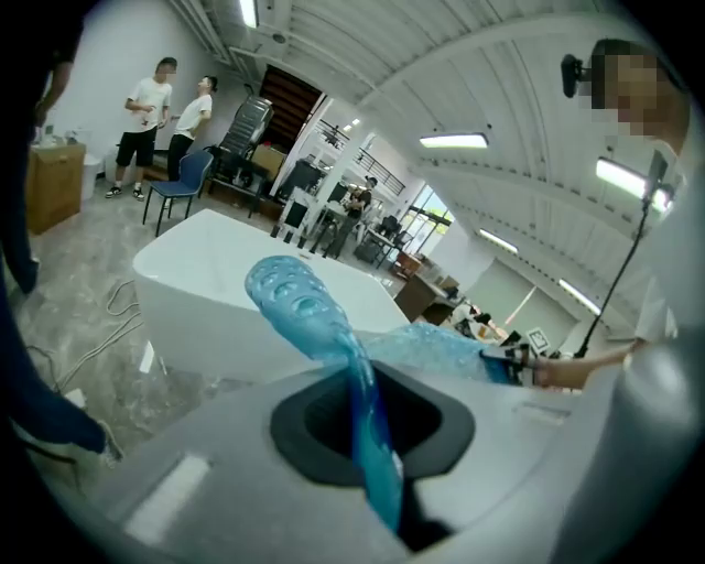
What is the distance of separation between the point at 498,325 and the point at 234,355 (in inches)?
248.50

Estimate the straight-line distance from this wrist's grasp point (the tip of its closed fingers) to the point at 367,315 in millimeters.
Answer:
832

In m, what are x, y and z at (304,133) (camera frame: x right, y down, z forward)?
(-1.075, -2.827, 2.513)

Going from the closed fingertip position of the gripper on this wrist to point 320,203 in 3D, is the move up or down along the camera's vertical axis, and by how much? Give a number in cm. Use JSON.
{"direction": "up", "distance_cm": 156.3}

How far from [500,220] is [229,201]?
5870 millimetres

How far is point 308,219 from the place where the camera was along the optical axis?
3.10 meters

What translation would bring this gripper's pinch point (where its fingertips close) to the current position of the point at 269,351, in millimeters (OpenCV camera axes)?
(-408, 265, 538)

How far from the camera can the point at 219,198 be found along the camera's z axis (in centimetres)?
227.8

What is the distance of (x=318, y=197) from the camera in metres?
2.99

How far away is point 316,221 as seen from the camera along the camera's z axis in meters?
3.23

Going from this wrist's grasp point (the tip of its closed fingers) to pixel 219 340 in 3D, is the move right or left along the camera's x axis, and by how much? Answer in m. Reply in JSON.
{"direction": "left", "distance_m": 0.564}

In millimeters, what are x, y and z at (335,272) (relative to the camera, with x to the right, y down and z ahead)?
(-179, -53, 1188)

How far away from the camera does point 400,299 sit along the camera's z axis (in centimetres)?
222.0

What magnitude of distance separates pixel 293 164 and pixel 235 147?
1.22 meters

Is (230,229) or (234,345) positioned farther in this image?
(230,229)

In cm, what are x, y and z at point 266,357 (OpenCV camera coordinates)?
(-42.9, 35.4, 66.0)

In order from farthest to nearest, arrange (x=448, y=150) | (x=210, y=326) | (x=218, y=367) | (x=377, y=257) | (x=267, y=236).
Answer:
1. (x=377, y=257)
2. (x=448, y=150)
3. (x=267, y=236)
4. (x=218, y=367)
5. (x=210, y=326)

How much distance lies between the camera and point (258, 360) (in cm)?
65.7

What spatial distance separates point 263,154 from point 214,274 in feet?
9.92

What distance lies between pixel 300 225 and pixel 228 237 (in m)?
2.21

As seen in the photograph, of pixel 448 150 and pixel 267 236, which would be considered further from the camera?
pixel 448 150

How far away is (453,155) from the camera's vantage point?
240.1cm

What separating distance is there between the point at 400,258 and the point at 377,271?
0.99 metres

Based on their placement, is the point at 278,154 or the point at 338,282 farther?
the point at 278,154

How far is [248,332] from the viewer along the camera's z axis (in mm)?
552

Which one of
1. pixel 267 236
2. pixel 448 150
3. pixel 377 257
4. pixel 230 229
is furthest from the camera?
pixel 377 257

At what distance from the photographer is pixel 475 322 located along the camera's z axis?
4518 millimetres
